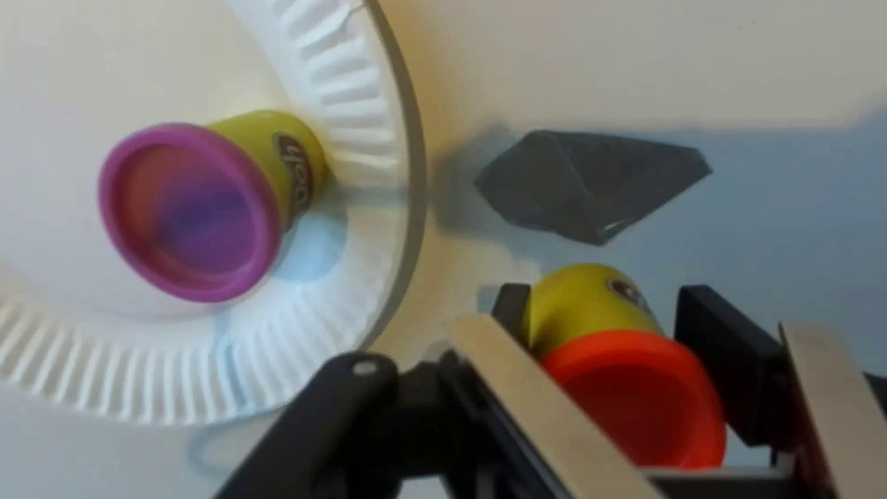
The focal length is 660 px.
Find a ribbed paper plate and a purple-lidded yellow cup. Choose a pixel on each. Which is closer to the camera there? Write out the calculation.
Ribbed paper plate: pixel (114, 16), depth ≈ 21.7 cm
Purple-lidded yellow cup: pixel (211, 187), depth ≈ 18.0 cm
Depths: 18.0 < 21.7
Answer: purple-lidded yellow cup
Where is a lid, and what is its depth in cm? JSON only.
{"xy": [637, 381], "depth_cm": 13.0}
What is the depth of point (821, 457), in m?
0.09
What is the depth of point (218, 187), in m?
0.18
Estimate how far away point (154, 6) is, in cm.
21.4
